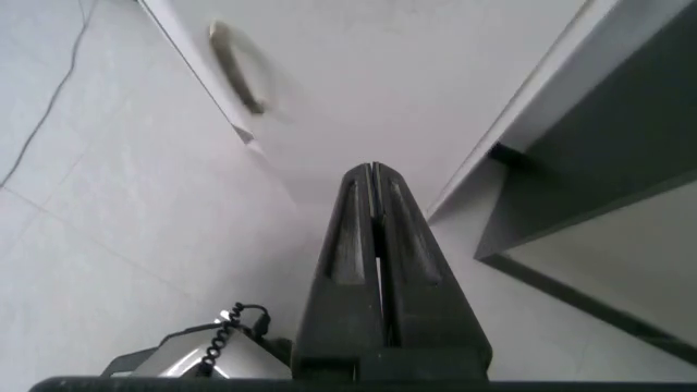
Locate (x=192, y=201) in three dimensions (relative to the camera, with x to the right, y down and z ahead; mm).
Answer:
(-430, 19, 995)

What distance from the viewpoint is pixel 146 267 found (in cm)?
97.3

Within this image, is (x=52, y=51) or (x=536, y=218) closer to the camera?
(x=536, y=218)

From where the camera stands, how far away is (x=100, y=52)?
3.733ft

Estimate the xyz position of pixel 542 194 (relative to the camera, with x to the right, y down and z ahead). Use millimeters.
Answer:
(386, -2, 682)

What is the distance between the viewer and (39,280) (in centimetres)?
99.1

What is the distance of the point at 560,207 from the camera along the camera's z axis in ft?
1.913

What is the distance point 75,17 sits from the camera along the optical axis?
3.839 feet

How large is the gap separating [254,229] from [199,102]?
1.385ft

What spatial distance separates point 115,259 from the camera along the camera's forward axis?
98.6 centimetres

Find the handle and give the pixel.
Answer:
(235, 82)

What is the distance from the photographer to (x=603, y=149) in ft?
1.725

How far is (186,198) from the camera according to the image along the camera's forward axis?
3.273 feet

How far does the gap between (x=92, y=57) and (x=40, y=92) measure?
0.193 metres

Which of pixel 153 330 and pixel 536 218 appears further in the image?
pixel 153 330

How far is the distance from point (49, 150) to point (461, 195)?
4.087 feet

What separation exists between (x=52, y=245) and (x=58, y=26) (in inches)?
29.34
